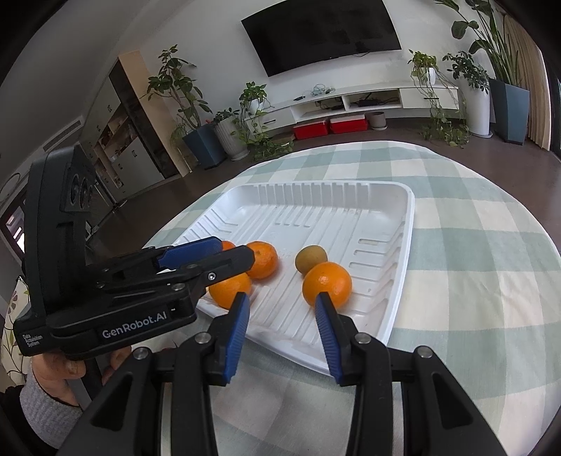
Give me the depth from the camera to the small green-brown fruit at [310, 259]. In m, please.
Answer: 0.179m
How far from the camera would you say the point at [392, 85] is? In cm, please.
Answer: 128.4cm
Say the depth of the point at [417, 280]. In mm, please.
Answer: 150mm
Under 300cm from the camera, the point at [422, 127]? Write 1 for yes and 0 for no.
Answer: 1
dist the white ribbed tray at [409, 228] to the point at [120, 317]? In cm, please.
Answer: 19.9cm
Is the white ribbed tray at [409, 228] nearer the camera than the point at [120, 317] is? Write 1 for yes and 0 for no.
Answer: 0
